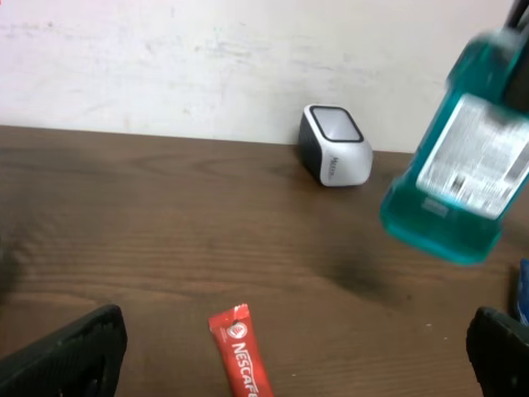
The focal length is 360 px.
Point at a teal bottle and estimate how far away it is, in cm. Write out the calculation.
Position in the image: (486, 141)
Opposite edges: (433, 121), (527, 180)
Apparent size = sqrt((527 - 433)^2 + (180 - 121)^2) = 111 px
Physical size ≈ 6.5 cm
Distance = focal length * physical size / apparent size = 360 * 6.5 / 111 = 21.1 cm
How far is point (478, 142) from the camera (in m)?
0.201
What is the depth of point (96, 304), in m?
0.290
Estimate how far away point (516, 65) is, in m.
0.178
